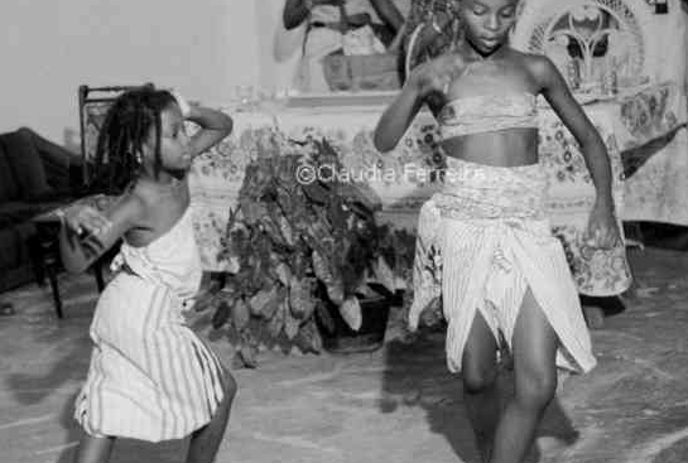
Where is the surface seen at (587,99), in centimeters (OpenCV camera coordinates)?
(109, -59, 632)

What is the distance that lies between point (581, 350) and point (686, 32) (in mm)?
5204

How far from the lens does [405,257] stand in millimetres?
6264

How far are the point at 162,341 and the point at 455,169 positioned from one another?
972mm

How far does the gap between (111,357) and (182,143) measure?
65cm

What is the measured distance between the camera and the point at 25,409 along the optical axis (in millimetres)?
5708

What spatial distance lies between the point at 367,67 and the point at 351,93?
0.65ft

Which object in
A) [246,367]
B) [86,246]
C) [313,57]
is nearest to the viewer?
[86,246]

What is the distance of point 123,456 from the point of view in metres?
5.01

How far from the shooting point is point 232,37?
10654mm

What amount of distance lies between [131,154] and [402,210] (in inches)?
100

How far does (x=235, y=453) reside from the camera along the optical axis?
496cm

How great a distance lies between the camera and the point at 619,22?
7.17m

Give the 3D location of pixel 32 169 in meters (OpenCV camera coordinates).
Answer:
(-1.94, -0.38, 8.72)

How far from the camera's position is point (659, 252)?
768 centimetres

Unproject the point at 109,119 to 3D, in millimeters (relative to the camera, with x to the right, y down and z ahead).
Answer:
(-682, -327, 4087)

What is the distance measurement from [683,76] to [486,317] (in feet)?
13.2

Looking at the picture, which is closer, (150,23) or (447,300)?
(447,300)

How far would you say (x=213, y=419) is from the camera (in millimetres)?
4152

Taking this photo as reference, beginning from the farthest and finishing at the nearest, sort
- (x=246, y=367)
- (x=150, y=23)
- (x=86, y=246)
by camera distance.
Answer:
(x=150, y=23)
(x=246, y=367)
(x=86, y=246)

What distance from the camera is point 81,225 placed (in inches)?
146

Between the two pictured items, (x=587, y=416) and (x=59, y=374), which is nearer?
(x=587, y=416)

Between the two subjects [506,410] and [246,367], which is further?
[246,367]
